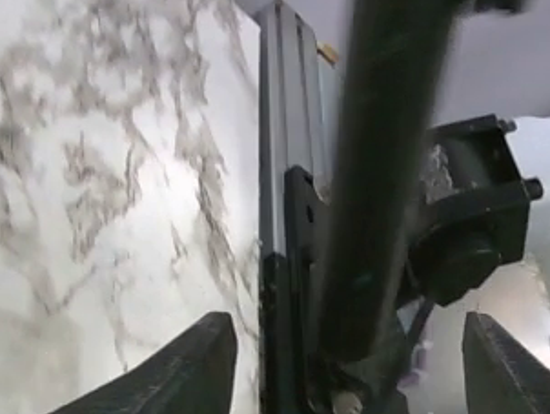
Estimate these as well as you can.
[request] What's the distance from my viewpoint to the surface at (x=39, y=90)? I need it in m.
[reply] 0.365 m
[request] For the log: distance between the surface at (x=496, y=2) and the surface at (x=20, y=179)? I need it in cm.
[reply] 27.2 cm
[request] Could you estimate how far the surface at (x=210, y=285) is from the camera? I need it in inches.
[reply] 15.3 in
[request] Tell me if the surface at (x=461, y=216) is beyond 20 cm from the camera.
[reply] yep
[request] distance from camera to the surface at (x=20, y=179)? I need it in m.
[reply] 0.325 m
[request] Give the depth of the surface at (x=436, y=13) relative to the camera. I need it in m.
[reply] 0.091 m
